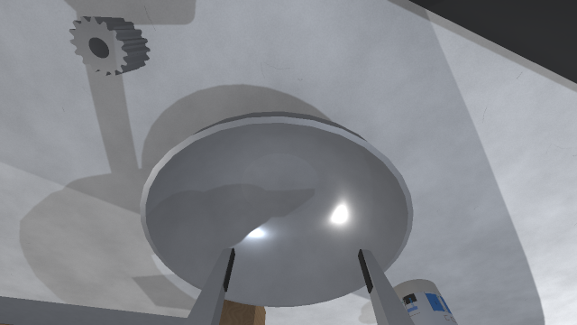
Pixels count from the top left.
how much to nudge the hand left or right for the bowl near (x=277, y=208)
Left: 15 millimeters
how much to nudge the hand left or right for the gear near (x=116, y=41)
Left: 94 millimeters
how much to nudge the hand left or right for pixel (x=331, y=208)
Right: 33 millimeters
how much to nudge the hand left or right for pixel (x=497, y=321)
Right: 304 millimeters
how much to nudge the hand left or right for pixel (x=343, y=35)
Right: 28 millimeters
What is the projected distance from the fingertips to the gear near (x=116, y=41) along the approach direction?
~48 millimeters
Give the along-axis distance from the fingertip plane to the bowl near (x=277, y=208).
~65 millimeters
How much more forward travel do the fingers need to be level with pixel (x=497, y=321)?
~65 millimeters
